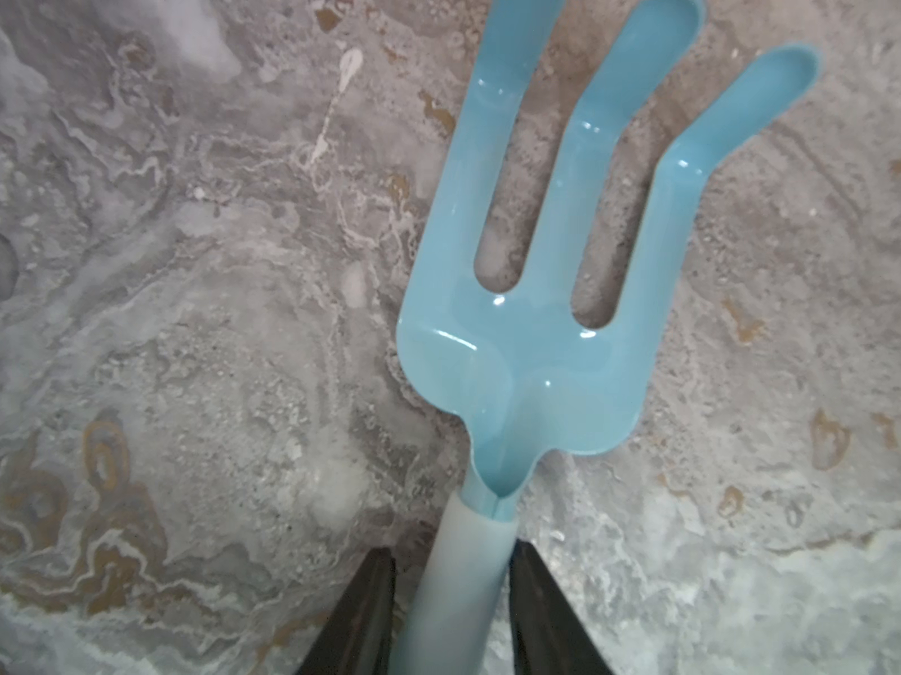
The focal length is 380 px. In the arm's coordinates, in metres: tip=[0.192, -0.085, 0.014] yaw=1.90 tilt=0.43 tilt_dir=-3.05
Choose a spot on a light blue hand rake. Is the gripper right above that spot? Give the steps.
Light blue hand rake: pixel (544, 383)
Spot straight below the gripper: (451, 559)
Error right in the image: about 0.021 m
Error up in the image: about 0.043 m
Image right, in the arm's axes = (cos(yaw), sin(yaw)) = (cos(1.90), sin(1.90)) = (-0.323, 0.946)
Image up, in the arm's axes = (-sin(yaw), cos(yaw)) = (-0.946, -0.323)
Move = error right * image right + error up * image up = 0.021 * (-0.323, 0.946) + 0.043 * (-0.946, -0.323) = (-0.047, 0.006) m
New position = tip + move = (0.192, -0.085) + (-0.047, 0.006) = (0.145, -0.079) m
Length of the move = sqrt((-0.047)^2 + 0.006^2) = 0.047 m
Lined up (within 0.02 m)? 0.047 >= 0.02, so no
